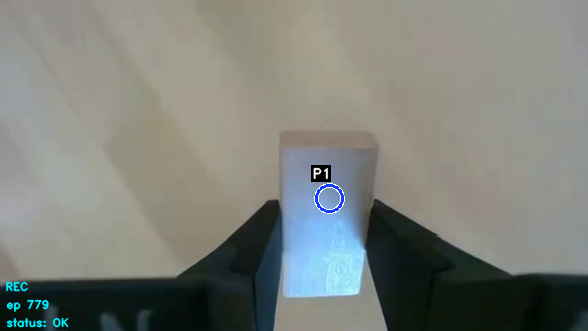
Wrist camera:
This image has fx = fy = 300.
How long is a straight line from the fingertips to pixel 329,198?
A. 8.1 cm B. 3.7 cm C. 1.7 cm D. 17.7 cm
C

